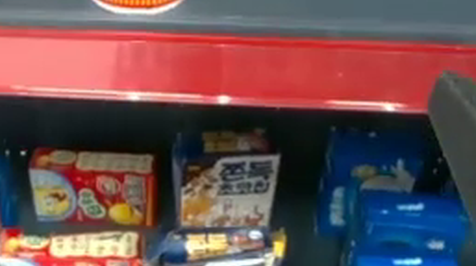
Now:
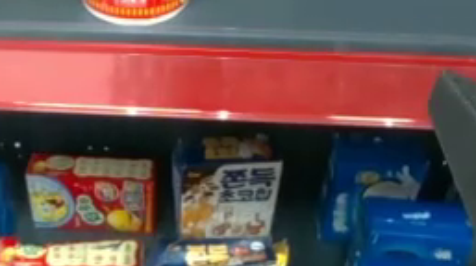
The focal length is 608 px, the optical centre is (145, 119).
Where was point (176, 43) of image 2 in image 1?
[178, 31]
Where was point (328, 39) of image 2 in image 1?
[322, 27]
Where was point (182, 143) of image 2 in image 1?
[181, 137]
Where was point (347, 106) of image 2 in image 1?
[344, 91]
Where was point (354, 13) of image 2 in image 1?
[347, 4]
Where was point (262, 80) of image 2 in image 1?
[259, 66]
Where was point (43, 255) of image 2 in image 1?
[46, 246]
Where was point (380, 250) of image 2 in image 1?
[375, 240]
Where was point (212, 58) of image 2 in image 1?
[211, 45]
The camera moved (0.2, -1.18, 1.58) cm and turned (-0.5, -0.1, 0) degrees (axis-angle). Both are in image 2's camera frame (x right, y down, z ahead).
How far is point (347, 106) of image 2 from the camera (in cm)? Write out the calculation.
Match in image 1: (344, 91)
Lens distortion: small
With the camera's turn undone = (344, 91) rotated by (0.5, 0.1, 0) degrees = (345, 86)
Parallax in y = 86 - 106 = -20 px
Pixels from centre = 86 - 119 = -33 px
Depth = (focal length * move down - pixels from centre * move ahead) / parallax = (608 * (-1.18) - (-33) * 1.58) / (-20) = (-717.44 - (-52.14)) / (-20) = -665.3 / (-20) = 33.3 cm
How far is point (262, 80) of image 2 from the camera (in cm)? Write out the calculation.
Match in image 1: (259, 66)
Lens distortion: small
With the camera's turn undone = (259, 66) rotated by (0.5, 0.1, 0) degrees = (260, 61)
Parallax in y = 61 - 80 = -19 px
Pixels from centre = 61 - 119 = -58 px
Depth = (focal length * move down - pixels from centre * move ahead) / parallax = (608 * (-1.18) - (-58) * 1.58) / (-19) = (-717.44 - (-91.64)) / (-19) = -625.8 / (-19) = 32.9 cm
